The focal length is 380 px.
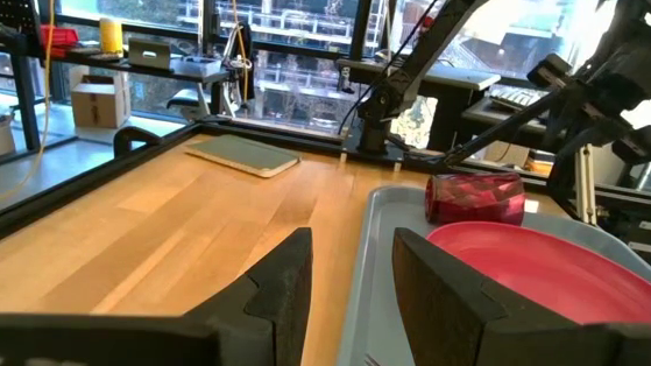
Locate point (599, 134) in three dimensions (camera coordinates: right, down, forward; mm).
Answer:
(354, -63, 490)

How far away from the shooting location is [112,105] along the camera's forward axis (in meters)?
3.206

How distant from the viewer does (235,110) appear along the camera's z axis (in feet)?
9.448

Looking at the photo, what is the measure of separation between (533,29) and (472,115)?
258.5 centimetres

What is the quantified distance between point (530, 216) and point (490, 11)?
81.5cm

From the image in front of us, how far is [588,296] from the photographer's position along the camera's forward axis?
0.403 metres

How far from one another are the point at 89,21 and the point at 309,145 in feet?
11.261

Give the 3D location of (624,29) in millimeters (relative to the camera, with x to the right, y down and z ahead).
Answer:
(437, -224, 553)

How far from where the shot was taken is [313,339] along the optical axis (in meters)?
0.315

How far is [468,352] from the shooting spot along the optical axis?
6.3cm

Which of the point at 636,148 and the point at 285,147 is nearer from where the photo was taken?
the point at 636,148

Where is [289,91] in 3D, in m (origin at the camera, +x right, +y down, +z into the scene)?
(-0.319, -0.801, 3.280)

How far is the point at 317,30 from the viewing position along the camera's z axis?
3.105 metres

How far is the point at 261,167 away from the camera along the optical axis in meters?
0.654

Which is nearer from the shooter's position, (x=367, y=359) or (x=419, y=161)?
(x=367, y=359)

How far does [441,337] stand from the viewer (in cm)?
7.3

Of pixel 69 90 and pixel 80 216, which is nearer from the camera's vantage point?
pixel 80 216

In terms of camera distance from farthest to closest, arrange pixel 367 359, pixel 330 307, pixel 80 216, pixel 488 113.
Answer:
pixel 488 113 > pixel 80 216 > pixel 330 307 > pixel 367 359

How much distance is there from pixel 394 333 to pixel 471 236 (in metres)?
0.184

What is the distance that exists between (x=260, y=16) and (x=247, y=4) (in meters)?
0.145

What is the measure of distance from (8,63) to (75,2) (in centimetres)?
75.3

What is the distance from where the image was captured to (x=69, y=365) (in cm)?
3.6

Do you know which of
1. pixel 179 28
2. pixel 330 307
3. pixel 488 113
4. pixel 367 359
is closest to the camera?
pixel 367 359
